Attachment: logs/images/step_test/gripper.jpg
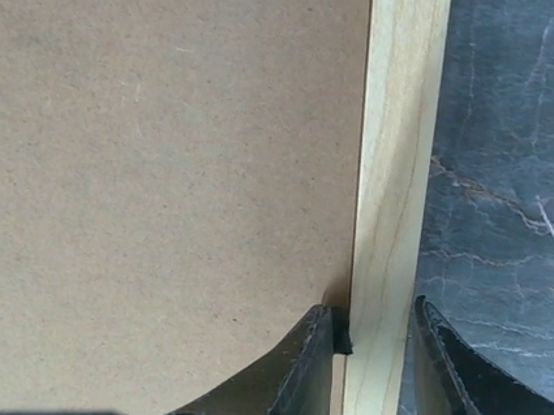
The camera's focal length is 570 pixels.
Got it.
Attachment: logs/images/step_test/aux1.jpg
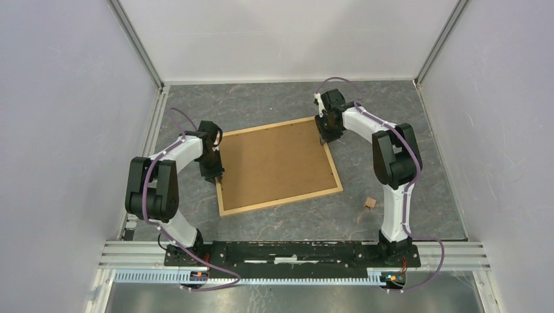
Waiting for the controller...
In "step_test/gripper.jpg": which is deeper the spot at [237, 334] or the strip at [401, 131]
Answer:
My answer is the spot at [237, 334].
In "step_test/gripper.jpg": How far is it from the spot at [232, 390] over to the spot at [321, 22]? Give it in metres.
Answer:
0.080 m or so.
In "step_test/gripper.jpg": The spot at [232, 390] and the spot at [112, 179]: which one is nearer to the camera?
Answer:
The spot at [232, 390] sits closer.
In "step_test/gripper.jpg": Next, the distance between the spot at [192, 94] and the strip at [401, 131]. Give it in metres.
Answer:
It's about 0.050 m.
